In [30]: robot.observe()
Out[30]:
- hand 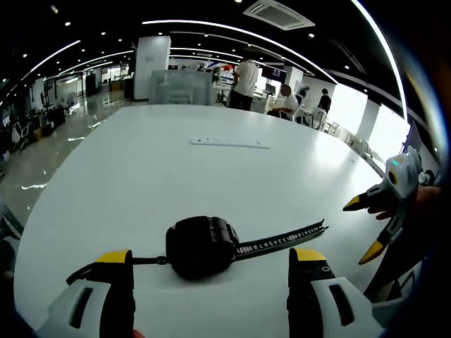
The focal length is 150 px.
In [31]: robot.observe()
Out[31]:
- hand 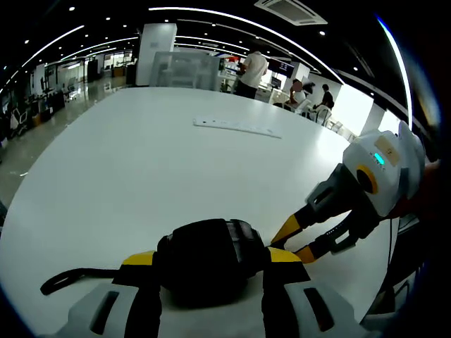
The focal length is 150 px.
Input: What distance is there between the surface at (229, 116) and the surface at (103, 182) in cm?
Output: 44.1
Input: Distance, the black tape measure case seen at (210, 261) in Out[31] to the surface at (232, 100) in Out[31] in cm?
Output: 77.0
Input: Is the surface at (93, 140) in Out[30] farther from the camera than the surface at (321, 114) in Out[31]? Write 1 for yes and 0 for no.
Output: 0
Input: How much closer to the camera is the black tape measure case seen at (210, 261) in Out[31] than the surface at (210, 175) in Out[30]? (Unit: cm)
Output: 26.7
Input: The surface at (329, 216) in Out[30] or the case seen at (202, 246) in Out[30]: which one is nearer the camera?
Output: case seen at (202, 246) in Out[30]
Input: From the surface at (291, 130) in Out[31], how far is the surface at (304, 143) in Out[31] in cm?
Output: 11.4
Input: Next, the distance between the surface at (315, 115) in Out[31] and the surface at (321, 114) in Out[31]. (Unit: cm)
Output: 14.6
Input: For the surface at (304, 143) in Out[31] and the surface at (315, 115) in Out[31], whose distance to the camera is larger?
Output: surface at (315, 115) in Out[31]
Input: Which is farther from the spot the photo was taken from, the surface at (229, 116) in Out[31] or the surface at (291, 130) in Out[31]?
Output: surface at (291, 130) in Out[31]
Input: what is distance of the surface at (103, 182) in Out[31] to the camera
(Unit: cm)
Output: 18.3
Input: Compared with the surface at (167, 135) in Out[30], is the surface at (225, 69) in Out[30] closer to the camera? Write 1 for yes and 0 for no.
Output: 0
